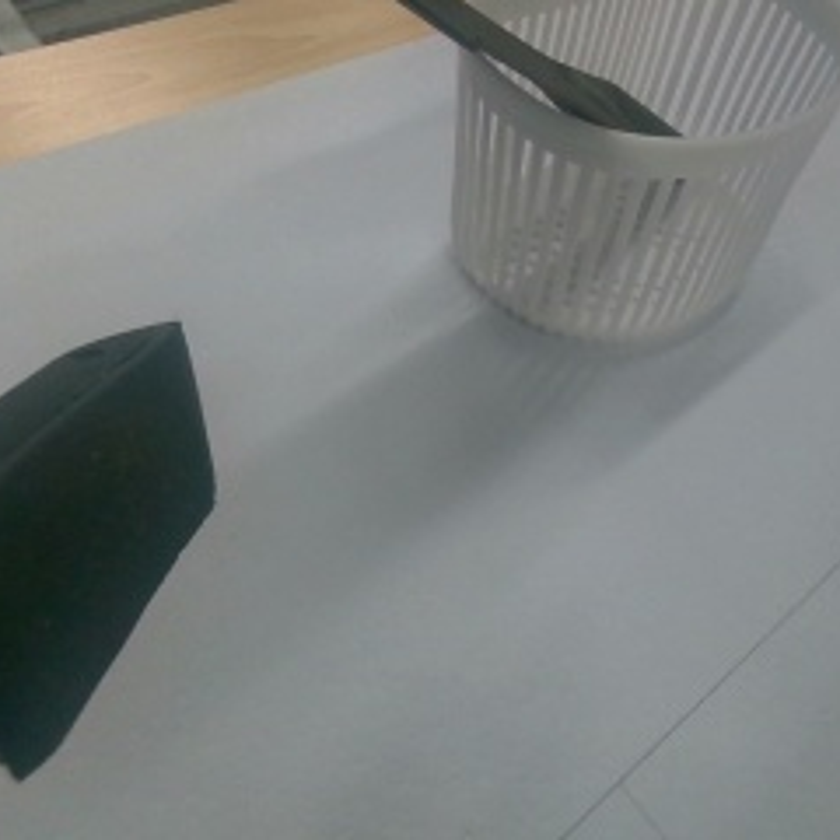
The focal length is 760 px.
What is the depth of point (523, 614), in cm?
21.6
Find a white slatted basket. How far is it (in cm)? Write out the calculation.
Pixel: (610, 218)
Edge pixels: (456, 171), (799, 171)
Size in the image = 799 - 456 = 343 px
Physical size: about 10.8 cm
Distance = focal length * physical size / size in the image = 760 * 10.8 / 343 = 23.9 cm
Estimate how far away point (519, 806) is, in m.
0.19
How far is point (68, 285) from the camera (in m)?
0.26
